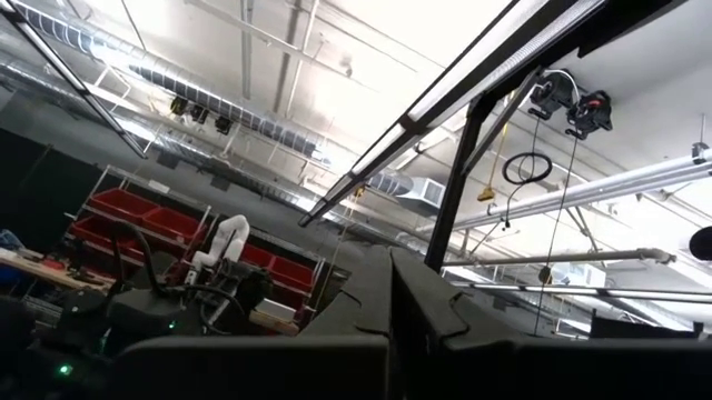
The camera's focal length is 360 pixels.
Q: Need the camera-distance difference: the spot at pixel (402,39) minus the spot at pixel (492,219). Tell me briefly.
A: Something like -1.16 m.
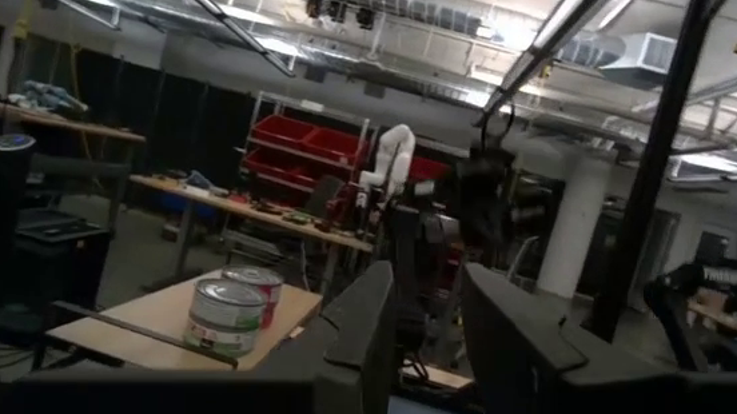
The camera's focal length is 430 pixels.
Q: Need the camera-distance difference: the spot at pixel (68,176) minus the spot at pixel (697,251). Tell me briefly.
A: Something like -0.97 m.
